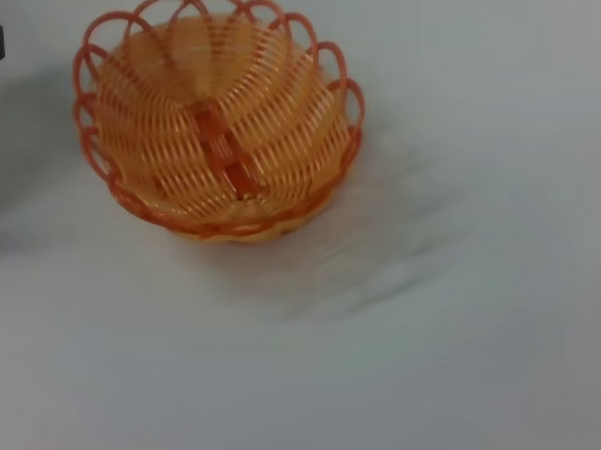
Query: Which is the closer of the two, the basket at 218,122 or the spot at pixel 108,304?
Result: The spot at pixel 108,304
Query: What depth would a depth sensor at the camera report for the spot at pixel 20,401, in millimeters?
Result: 327 mm
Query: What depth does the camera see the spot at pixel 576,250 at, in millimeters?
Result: 345 mm
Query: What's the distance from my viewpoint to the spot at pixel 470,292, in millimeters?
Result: 338 mm
